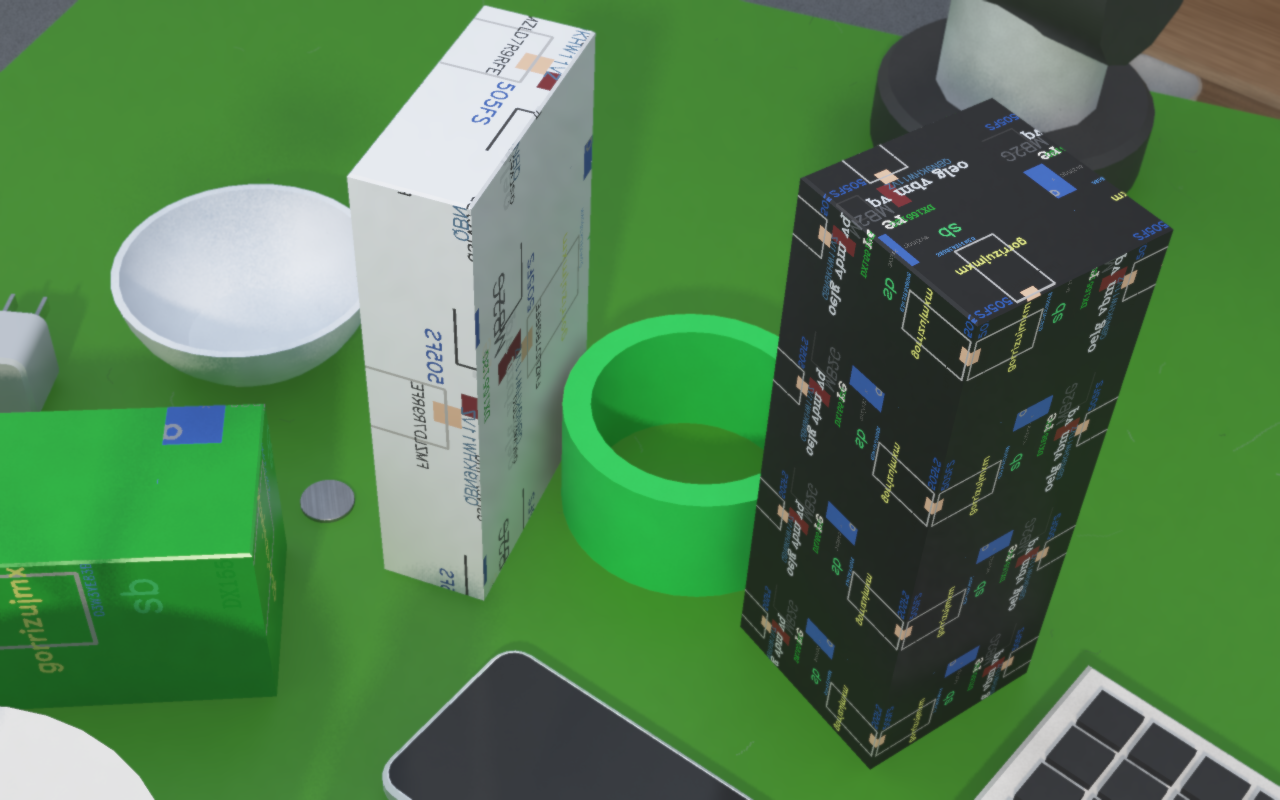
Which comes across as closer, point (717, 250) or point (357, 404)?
point (357, 404)

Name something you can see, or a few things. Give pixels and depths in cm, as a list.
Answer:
- bowl (241, 283): 71.5 cm
- coin (327, 501): 63.8 cm

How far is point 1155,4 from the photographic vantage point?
72.3 cm

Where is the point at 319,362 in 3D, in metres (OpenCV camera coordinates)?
(-0.122, -0.014, 0.666)

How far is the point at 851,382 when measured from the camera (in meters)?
0.487

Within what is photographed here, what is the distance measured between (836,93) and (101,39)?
35.6 centimetres

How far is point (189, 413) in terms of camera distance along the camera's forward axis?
0.568 metres

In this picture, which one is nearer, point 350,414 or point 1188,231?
point 350,414

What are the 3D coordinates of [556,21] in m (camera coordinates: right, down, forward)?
(-0.042, -0.189, 0.873)

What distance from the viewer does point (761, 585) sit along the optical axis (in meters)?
0.581

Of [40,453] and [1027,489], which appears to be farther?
[40,453]

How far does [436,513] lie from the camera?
587mm

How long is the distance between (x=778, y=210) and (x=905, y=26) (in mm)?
1473

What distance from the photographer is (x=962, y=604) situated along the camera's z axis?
53.0 centimetres

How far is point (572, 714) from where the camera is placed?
1.868 ft

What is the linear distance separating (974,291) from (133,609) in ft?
0.909

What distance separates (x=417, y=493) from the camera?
583 mm

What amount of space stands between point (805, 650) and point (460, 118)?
20.5 cm
